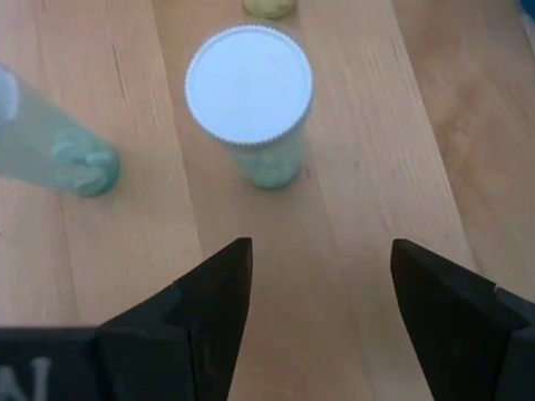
Question: Which gripper-frame move puts the fingers right at the white cap at pixel (250, 76)? Reply in plain English.
Answer: The move that takes the tool tip to the white cap at pixel (250, 76), in its own frame, is 1.9 cm left, 5.3 cm up and 1.8 cm back.

Question: wrist view, how much up or down to line the jaws with the small pale bottle at pixel (7, 135)? Reply in plain English.
Answer: Seen from the wrist camera, the small pale bottle at pixel (7, 135) sits off the gripper axis vertically, at 4.1 cm up.

Question: With respect to the gripper, is the small pale bottle at pixel (7, 135) located on the left or on the right? Reply in plain English.
Answer: To center on the small pale bottle at pixel (7, 135), the arm must translate left.

